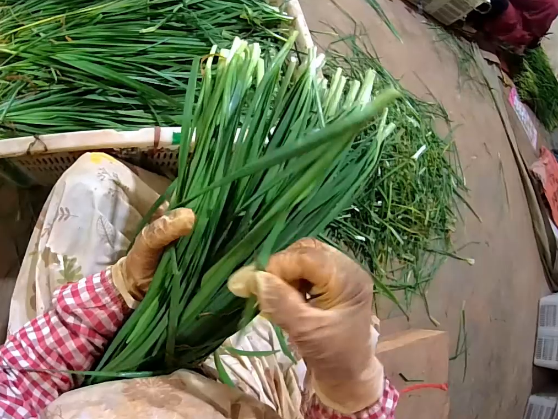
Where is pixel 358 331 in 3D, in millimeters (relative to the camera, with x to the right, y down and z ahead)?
(56, 77, 209)

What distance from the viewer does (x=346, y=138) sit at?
20.3 centimetres

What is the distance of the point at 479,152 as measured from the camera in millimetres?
1403

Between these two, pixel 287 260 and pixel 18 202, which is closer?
pixel 287 260

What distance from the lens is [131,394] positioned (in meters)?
0.229

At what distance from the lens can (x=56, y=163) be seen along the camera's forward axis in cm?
49.2

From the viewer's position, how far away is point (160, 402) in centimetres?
23.0

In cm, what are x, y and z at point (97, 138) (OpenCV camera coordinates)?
(-24.5, -10.4, 41.3)

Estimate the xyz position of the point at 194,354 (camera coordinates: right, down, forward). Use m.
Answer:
(-0.074, 0.135, 0.287)

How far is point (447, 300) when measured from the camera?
1125 mm

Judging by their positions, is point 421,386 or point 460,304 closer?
point 421,386

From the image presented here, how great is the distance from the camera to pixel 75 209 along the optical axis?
33.7 cm

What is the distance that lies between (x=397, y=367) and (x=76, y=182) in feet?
2.294

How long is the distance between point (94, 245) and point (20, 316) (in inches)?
6.61

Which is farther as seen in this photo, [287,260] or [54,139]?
[54,139]

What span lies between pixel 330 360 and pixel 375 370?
5.8 cm

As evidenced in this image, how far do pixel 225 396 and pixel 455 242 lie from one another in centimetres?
118.0

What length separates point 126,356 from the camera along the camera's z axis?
246 millimetres

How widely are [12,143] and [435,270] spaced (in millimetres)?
1238

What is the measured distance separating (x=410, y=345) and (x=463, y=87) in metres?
1.400

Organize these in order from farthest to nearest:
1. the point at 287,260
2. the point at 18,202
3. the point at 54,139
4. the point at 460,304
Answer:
the point at 460,304 > the point at 18,202 > the point at 54,139 > the point at 287,260

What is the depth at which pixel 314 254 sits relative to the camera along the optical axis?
8.46 inches

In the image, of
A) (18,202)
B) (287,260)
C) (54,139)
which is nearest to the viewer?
(287,260)
